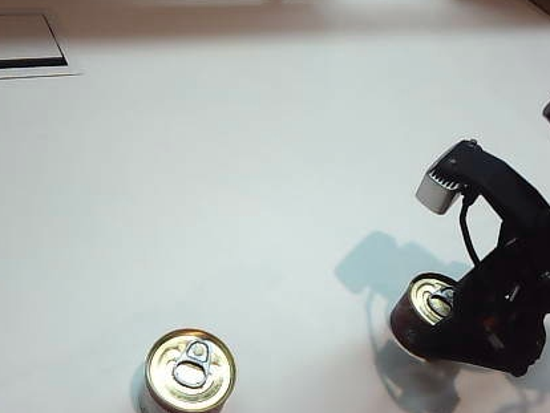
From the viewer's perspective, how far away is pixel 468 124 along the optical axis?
28.08 inches

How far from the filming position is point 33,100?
53.4 centimetres

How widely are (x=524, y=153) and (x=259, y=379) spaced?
0.453 m

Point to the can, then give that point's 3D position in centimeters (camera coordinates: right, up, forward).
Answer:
(189, 383), at (-5.0, -10.2, 34.7)

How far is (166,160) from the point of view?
1.735 feet

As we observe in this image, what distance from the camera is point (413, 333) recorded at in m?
0.443

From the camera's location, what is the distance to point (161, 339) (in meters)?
0.361

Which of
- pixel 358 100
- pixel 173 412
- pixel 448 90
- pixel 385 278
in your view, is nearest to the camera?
pixel 173 412

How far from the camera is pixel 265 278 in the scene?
1.534ft

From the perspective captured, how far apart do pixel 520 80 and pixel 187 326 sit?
62.2 cm

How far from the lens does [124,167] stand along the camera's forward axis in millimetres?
508

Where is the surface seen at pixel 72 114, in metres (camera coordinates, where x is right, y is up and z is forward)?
(-0.182, 0.082, 0.535)

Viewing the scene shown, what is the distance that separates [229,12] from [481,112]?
0.331m

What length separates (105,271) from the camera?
0.430 m

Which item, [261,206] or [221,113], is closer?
[261,206]

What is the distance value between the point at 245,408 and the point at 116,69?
0.368 meters

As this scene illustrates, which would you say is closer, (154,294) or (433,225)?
(154,294)

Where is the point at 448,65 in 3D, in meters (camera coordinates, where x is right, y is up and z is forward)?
(0.228, 0.185, 0.806)
